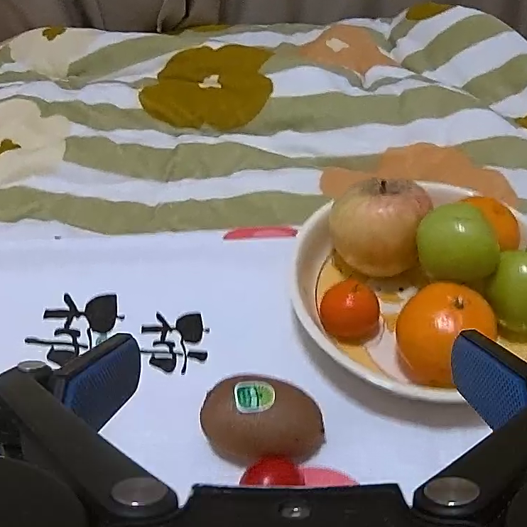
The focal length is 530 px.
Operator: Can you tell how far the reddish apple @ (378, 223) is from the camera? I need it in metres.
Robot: 0.336 metres
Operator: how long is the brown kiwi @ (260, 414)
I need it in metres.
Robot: 0.064 metres
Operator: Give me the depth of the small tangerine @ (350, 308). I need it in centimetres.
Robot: 31.9 centimetres
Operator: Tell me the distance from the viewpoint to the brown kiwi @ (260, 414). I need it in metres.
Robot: 0.257 metres
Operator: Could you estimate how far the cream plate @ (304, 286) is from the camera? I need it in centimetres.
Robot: 34.6 centimetres
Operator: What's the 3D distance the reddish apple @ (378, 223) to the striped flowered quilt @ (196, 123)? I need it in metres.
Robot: 0.640 metres
